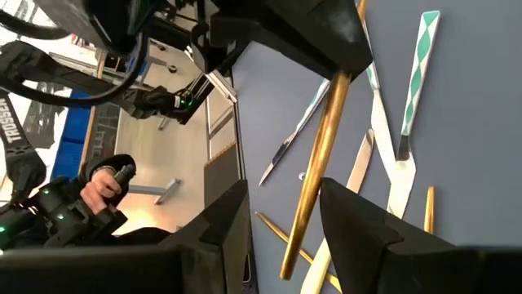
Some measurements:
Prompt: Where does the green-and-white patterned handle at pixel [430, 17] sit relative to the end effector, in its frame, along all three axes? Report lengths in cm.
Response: Right 15.1 centimetres, then up 8.5 centimetres, then forward 17.8 centimetres

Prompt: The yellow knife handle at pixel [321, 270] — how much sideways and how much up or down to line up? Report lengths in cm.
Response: Right 5.9 centimetres, then down 17.6 centimetres

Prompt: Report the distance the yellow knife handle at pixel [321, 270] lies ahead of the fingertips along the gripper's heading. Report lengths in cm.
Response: 13.1 centimetres

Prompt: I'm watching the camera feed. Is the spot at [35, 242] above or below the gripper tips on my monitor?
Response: Below

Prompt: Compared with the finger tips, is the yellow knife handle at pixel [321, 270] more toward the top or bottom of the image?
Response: Bottom

